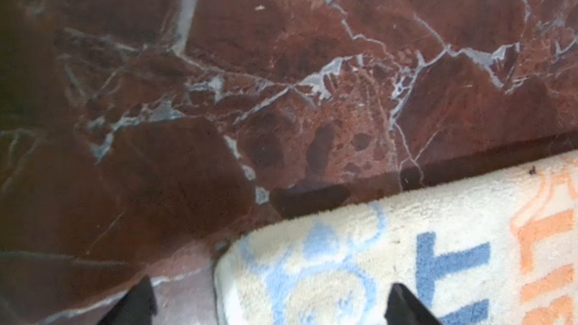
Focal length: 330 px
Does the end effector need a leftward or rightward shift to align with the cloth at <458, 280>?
Right
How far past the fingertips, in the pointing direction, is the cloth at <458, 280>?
Approximately 1.4in
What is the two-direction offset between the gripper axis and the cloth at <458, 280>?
Right: 3.3in and down: 1.4in
